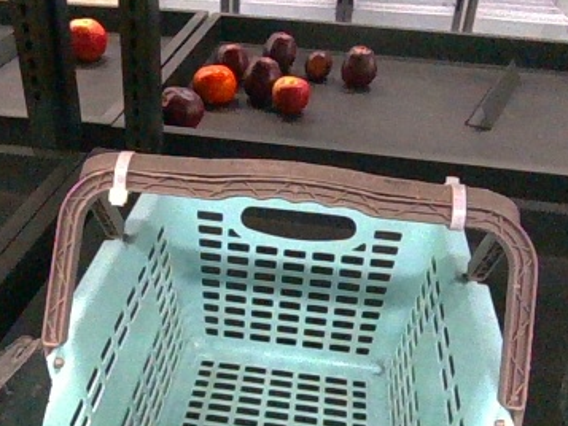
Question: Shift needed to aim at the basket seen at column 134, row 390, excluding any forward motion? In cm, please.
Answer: 9.4 to the left and 29.4 down

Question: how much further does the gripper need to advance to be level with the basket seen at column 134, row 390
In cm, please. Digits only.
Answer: 29.1

